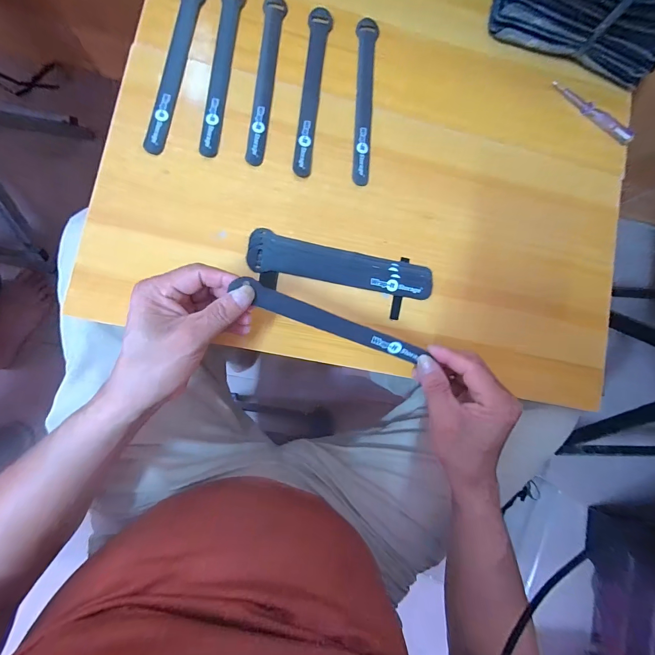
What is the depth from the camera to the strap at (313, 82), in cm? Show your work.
Edge pixels: (322, 8), (303, 177)
Real size across the view ≈ 19.2 cm
Size in the image = √((322 - 303)² + (177 - 8)²) = 170 px
Focal length ≈ 320 px
Depth = focal length · real size / size in the image = 320 · 19.2 / 170 = 36.1 cm
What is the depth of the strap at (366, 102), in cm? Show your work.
Edge pixels: (368, 18), (362, 185)
Real size across the view ≈ 19.2 cm
Size in the image = √((368 - 362)² + (185 - 18)²) = 167 px
Depth = focal length · real size / size in the image = 320 · 19.2 / 167 = 36.8 cm
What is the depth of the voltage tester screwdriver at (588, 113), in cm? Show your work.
Edge pixels: (552, 82), (631, 141)
Real size across the view ≈ 12.4 cm
Size in the image = √((631 - 552)² + (141 - 82)²) = 99 px
Depth = focal length · real size / size in the image = 320 · 12.4 / 99 = 40.1 cm
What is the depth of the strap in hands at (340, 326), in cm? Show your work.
Edge pixels: (230, 283), (418, 360)
Real size across the view ≈ 18.5 cm
Size in the image = √((418 - 230)² + (360 - 283)²) = 203 px
Depth = focal length · real size / size in the image = 320 · 18.5 / 203 = 29.2 cm
